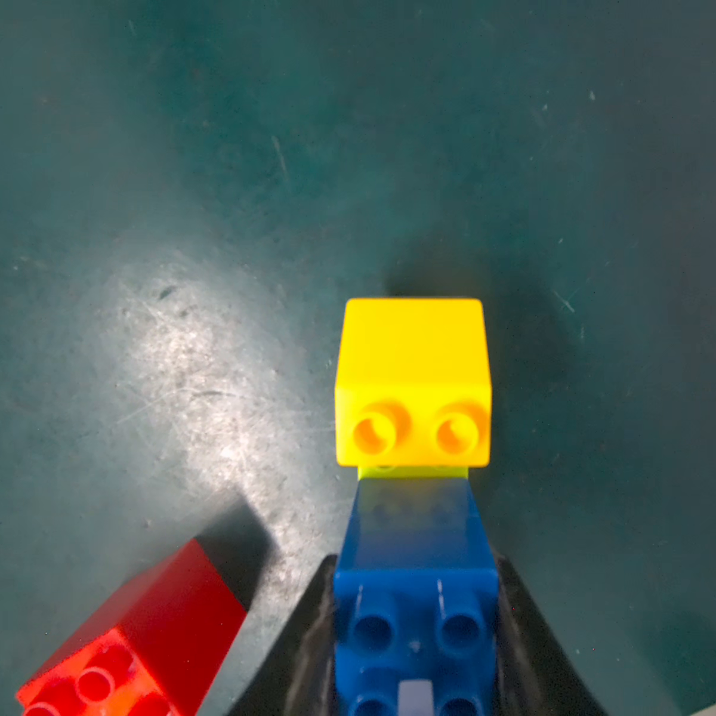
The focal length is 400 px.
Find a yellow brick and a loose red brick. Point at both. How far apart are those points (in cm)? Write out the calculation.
Yellow brick: pixel (411, 354), depth ≈ 9.8 cm
Loose red brick: pixel (145, 645), depth ≈ 10.4 cm
Offset in the image plane ≈ 9.8 cm
Depth offset = 10.4 - 9.8 = 0.6 cm
Straight-line distance = √(offset in the image plane² + depth offset²) = √(9.8² + 0.6²) = 9.8 cm
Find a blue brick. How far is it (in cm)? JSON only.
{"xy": [415, 545], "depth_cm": 8.4}
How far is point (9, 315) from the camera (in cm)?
13.1
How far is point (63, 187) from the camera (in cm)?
12.7
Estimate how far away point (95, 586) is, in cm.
14.1
